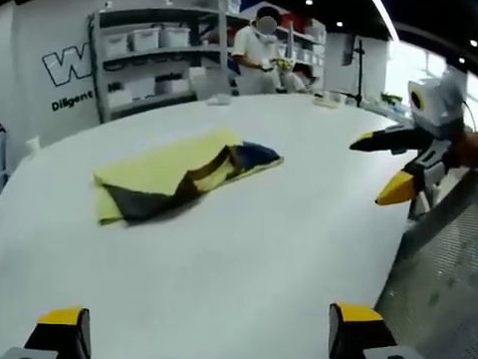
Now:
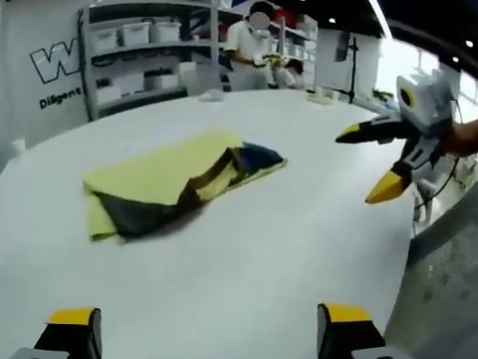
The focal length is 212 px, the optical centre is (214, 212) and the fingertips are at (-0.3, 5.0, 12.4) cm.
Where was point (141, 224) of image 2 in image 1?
[145, 210]
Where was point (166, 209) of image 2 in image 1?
[167, 198]
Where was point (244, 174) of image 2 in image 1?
[240, 169]
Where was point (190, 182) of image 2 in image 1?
[188, 174]
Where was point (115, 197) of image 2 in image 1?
[122, 189]
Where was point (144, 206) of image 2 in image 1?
[148, 196]
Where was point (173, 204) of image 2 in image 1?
[173, 194]
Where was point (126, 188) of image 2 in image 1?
[133, 181]
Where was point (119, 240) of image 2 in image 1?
[125, 224]
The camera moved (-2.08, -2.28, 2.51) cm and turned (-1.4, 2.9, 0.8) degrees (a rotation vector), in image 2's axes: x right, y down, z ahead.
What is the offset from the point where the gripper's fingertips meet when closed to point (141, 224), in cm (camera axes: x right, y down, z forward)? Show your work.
In image 1: (145, 210)
Lens distortion: small
Corrected for the turn = (145, 210) rotated by (1.4, -2.9, -0.8) degrees = (133, 206)
Disparity in y = 206 - 224 = -18 px
Pixels from centre = 206 - 212 = -6 px
Depth = (focal length * move down - pixels from centre * move ahead) / disparity = (212 * (-2.28) - (-6) * 2.51) / (-18) = (-483.36 - (-15.06)) / (-18) = -468.3 / (-18) = 26.0 cm
Right of the camera: about -9.2 cm
Down from the camera: about 1.6 cm
Offset = (right, down, depth) - fingertips = (-9.2, 1.6, 26.0) - (-0.3, 5.0, 12.4) = (-8.9, -3.4, 13.6) cm
Between the fingers? no
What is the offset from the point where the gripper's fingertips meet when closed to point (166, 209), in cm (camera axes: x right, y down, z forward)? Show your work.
In image 1: (167, 198)
Lens distortion: small
Corrected for the turn = (167, 198) rotated by (1.4, -2.9, -0.8) degrees = (155, 193)
Disparity in y = 193 - 209 = -16 px
Pixels from centre = 193 - 212 = -19 px
Depth = (focal length * move down - pixels from centre * move ahead) / disparity = (212 * (-2.28) - (-19) * 2.51) / (-16) = (-483.36 - (-47.69)) / (-16) = -435.67 / (-16) = 27.2 cm
Right of the camera = (x - centre x) * depth / focal length = (166 - 214) * 27.2 / 212 = -6.2 cm
Down from the camera = (y - centre y) * depth / focal length = (209 - 212) * 27.2 / 212 = -0.4 cm
Offset = (right, down, depth) - fingertips = (-6.2, -0.4, 27.2) - (-0.3, 5.0, 12.4) = (-5.9, -5.4, 14.8) cm
Between the fingers? no
